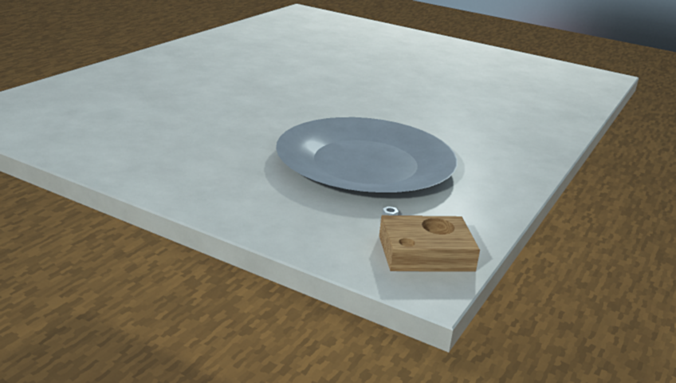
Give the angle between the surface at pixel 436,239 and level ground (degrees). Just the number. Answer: 0
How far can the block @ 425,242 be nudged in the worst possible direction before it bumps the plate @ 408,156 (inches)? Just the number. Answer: 2.8
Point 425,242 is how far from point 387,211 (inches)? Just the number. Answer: 4.5
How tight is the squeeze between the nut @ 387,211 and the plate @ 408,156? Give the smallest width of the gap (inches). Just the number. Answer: 0.8
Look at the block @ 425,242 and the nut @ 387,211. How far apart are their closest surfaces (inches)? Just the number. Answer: 1.5
